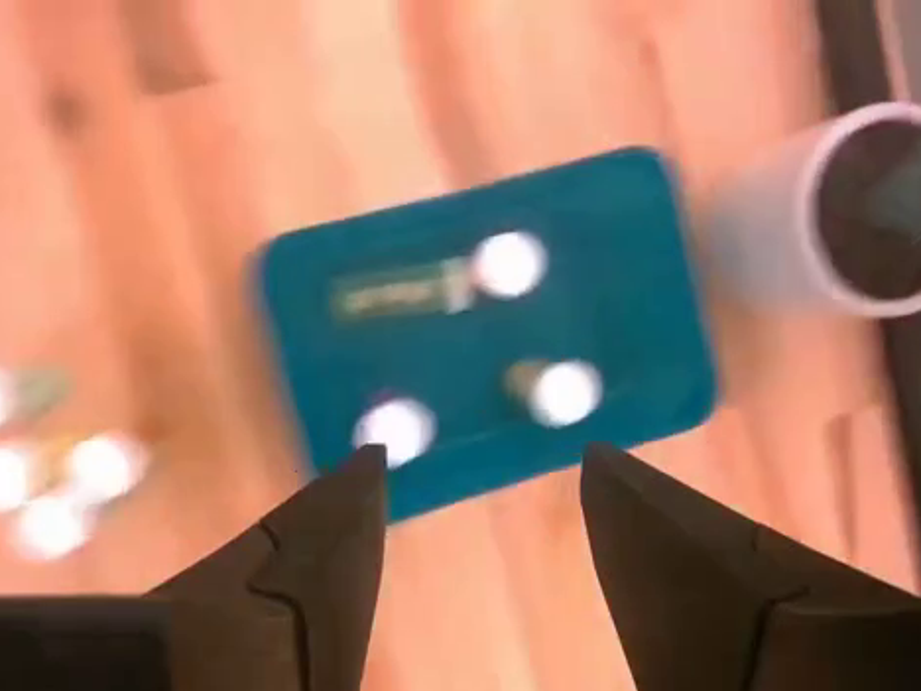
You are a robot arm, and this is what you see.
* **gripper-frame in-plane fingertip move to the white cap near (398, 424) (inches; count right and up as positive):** -0.9, -2.5
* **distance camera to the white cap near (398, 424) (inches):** 10.5
